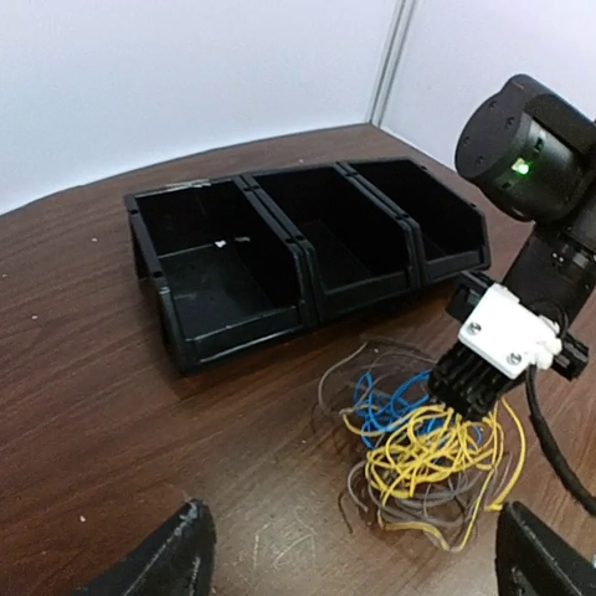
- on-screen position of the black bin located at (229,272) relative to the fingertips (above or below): Above
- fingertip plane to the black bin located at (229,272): 0.32 m
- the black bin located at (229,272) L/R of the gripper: Left
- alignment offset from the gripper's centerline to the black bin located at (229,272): 0.13 m left and 0.05 m down
